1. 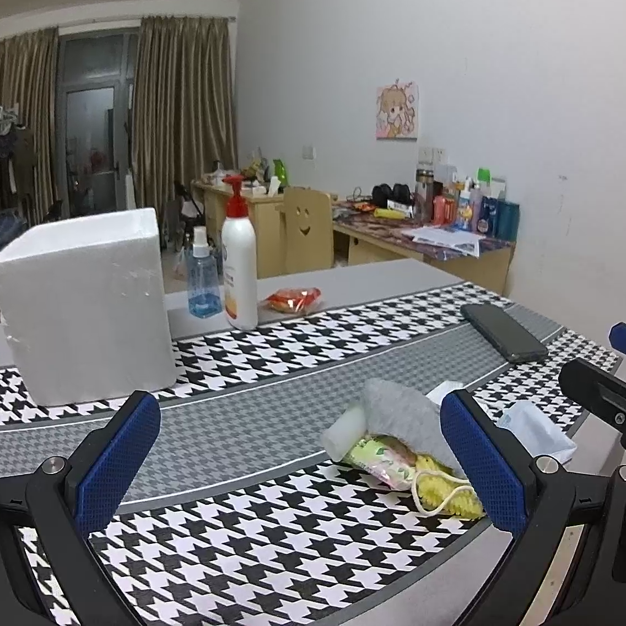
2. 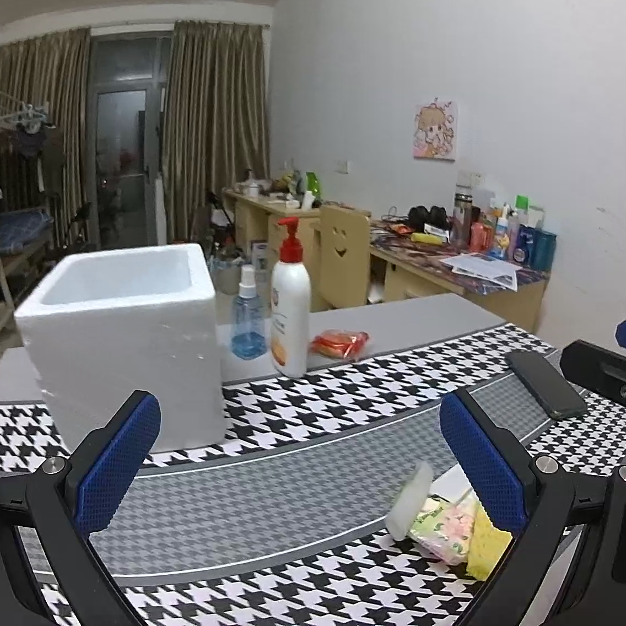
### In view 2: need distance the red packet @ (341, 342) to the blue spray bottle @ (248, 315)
13.5 centimetres.

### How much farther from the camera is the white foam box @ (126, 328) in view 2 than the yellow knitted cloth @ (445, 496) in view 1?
5.4 centimetres.

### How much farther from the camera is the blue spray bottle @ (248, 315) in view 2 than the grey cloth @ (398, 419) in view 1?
20.9 centimetres.

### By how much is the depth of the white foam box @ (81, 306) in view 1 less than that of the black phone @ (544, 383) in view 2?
12.5 centimetres.

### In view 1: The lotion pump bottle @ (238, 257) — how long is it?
19.8 centimetres.

